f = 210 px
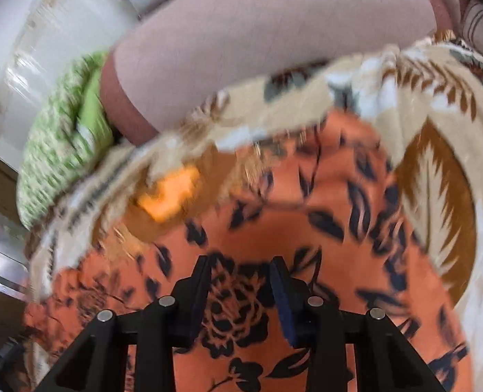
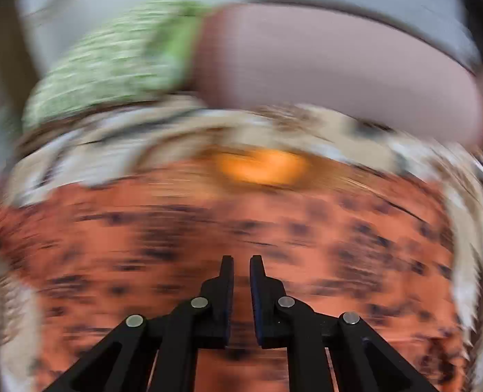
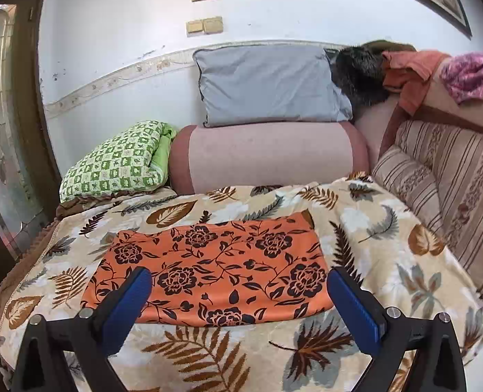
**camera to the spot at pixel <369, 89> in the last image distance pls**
It's roughly 29.6 inches from the lens.

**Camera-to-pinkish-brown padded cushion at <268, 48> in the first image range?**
10.2 inches.

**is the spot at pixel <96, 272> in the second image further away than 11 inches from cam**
No

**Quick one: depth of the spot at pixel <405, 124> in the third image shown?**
It's roughly 25.8 inches from the lens.

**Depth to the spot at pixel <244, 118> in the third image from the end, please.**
9.9 inches from the camera.

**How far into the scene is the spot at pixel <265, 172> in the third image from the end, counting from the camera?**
Estimated at 6.5 inches.

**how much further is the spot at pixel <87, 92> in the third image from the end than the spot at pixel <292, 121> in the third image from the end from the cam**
That's about 5.4 inches.

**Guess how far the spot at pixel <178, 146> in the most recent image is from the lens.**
Depth: 32.6 inches.

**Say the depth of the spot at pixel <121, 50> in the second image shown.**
It's roughly 10.1 inches from the lens.

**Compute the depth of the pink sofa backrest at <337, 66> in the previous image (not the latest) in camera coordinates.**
Looks like 11.6 inches.

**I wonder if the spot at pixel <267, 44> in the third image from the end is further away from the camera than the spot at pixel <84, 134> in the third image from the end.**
No

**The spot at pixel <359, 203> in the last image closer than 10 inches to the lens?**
No

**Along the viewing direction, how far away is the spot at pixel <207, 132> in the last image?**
About 32.9 inches from the camera.

